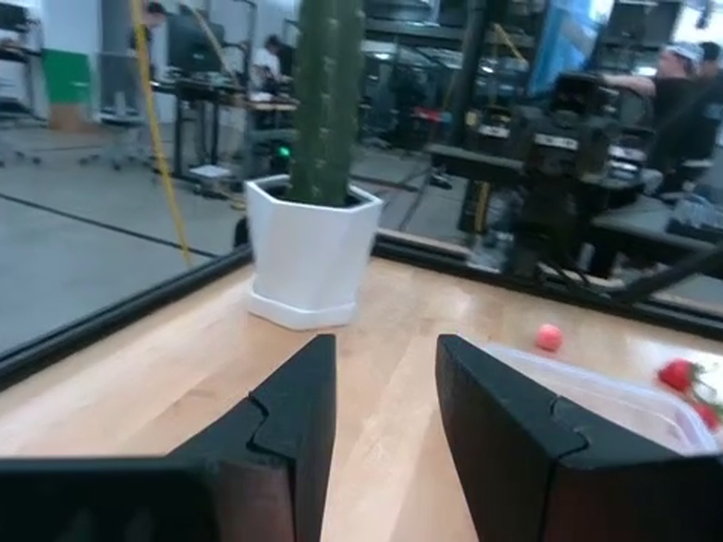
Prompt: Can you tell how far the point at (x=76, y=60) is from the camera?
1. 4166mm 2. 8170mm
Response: 1

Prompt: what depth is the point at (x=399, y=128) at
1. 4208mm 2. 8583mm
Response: 1

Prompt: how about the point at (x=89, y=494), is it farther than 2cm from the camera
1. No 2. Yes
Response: 2

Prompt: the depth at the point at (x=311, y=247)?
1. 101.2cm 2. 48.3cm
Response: 2

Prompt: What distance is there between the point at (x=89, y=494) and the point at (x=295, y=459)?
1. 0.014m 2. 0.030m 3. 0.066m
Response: 2

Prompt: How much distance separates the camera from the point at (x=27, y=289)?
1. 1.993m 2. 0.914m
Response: 1

